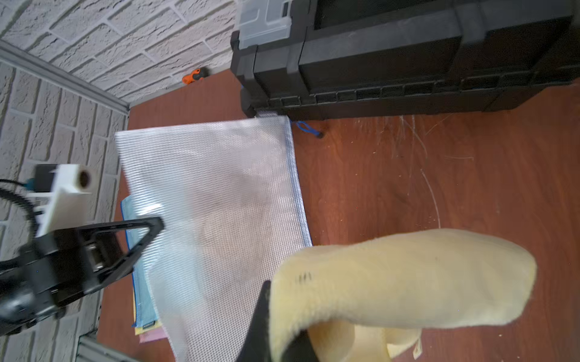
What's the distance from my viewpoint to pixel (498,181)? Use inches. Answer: approximately 11 in
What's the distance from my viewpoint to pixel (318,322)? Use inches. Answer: approximately 4 in
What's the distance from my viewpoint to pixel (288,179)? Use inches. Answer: approximately 15 in
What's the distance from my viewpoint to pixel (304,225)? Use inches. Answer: approximately 15 in
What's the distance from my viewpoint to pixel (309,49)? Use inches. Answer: approximately 10 in
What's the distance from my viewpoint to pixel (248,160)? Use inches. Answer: approximately 13 in
